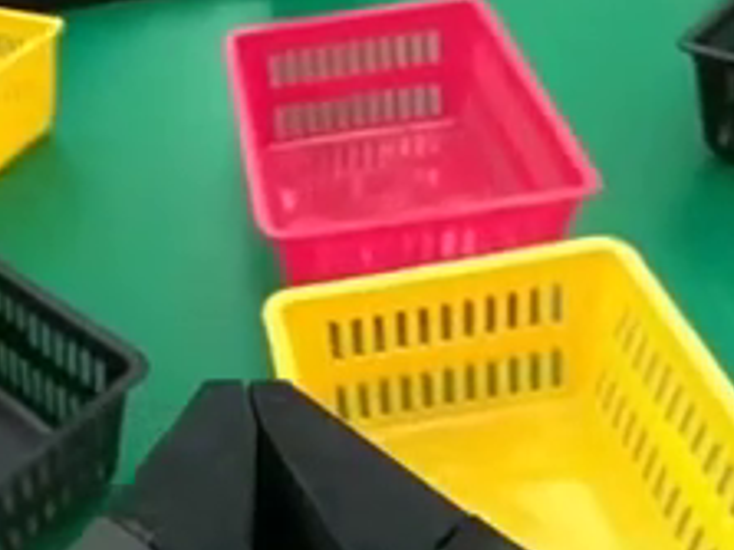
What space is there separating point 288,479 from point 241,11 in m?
0.530

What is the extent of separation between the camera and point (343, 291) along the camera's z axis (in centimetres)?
32.3

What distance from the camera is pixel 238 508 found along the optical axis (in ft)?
0.248

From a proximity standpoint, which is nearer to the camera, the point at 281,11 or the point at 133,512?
the point at 133,512

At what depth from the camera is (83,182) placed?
0.468 meters

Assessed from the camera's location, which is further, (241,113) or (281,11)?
(281,11)

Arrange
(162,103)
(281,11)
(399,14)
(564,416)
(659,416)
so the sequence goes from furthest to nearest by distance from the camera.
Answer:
1. (281,11)
2. (162,103)
3. (399,14)
4. (564,416)
5. (659,416)

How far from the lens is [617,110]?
1.617 ft

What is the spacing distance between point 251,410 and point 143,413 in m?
0.276

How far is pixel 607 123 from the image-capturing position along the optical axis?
1.590 ft

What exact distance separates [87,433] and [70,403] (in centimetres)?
4.3

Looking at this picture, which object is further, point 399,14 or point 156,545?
point 399,14

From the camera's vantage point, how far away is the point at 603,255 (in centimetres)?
33.3

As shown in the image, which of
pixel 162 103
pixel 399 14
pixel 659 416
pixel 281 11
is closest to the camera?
pixel 659 416

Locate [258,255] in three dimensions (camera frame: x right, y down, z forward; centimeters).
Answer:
(-4.4, -0.8, 42.6)

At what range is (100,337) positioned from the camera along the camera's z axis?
1.040 feet

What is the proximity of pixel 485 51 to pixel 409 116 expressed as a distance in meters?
0.050

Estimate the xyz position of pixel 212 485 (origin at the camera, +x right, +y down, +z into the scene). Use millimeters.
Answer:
(-12, 16, 79)

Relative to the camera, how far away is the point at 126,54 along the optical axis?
21.81 inches

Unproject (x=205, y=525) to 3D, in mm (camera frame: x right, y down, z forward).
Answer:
(-11, 17, 72)

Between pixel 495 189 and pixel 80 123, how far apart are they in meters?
0.201

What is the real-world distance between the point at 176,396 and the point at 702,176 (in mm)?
228

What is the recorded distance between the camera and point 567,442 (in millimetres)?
345
